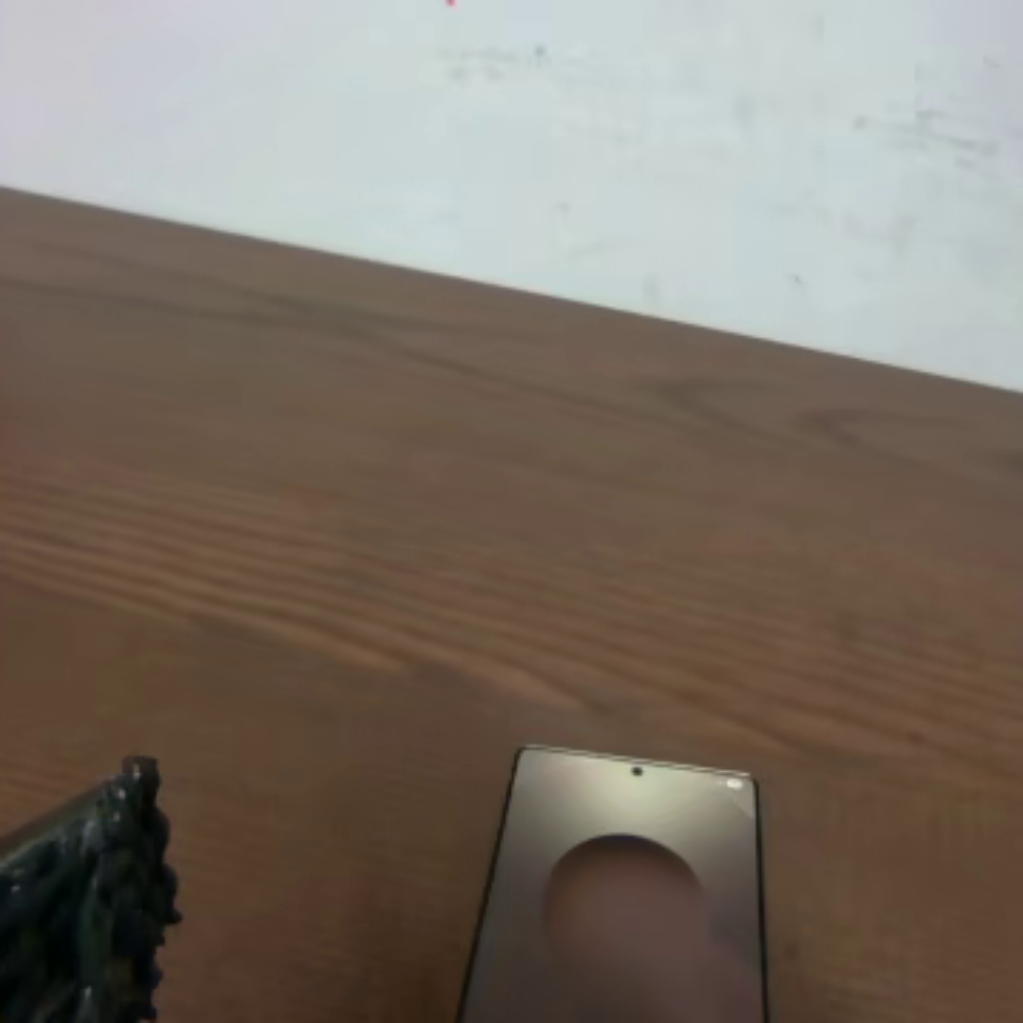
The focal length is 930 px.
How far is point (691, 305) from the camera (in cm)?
59.9
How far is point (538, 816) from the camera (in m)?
0.27
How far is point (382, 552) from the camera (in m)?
0.37
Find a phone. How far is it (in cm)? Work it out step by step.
Pixel: (620, 919)
Endpoints: (487, 885), (760, 885)
Span in the image = 760 - 487 = 273 px
Actual span ≈ 7.6 cm
Distance = focal length * actual span / span in the image = 930 * 7.6 / 273 = 25.9 cm
